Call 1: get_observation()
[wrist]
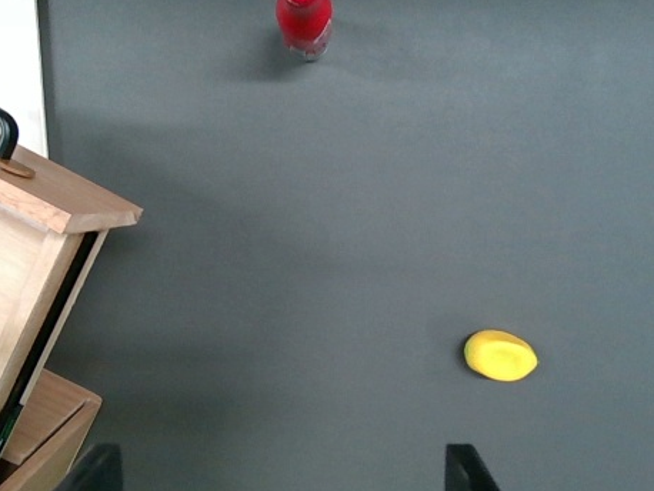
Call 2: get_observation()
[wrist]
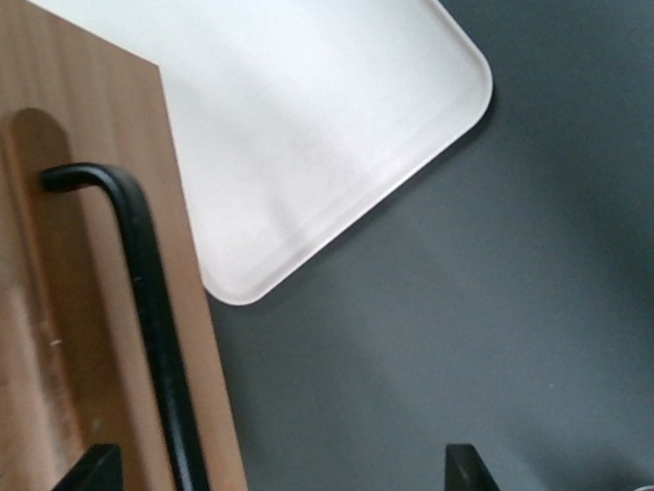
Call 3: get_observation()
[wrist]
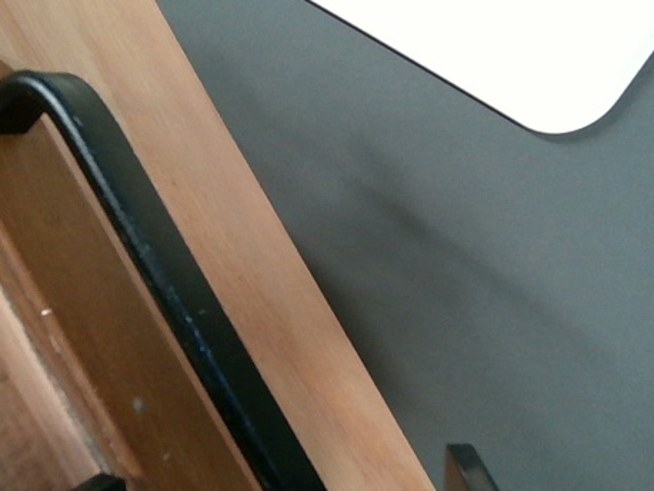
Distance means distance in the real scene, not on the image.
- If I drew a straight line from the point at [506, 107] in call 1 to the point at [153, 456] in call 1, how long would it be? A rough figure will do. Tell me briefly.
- Around 61 cm.
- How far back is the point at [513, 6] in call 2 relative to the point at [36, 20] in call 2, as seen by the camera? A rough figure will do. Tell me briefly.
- Depth difference is 19 cm.
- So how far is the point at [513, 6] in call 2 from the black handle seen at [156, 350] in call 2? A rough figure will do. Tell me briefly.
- They're about 34 cm apart.
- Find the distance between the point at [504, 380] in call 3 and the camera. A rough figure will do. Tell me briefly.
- 38 cm or so.
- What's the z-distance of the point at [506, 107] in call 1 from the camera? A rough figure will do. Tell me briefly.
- It's 64 cm away.
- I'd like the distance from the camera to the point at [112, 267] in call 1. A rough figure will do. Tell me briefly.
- 66 cm, roughly.
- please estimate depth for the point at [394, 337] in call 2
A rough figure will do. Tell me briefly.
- That's 42 cm.
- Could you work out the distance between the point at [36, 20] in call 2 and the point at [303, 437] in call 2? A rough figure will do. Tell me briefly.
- approx 36 cm
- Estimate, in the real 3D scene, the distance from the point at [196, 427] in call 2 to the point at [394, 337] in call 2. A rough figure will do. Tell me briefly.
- ~26 cm
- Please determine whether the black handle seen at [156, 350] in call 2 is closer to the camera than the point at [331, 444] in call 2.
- Yep
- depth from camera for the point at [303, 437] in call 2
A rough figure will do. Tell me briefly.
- Roughly 45 cm.
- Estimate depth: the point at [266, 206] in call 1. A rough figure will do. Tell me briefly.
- 65 cm or so.
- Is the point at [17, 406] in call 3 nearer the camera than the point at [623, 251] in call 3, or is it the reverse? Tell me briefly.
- It's the point at [17, 406] in call 3.
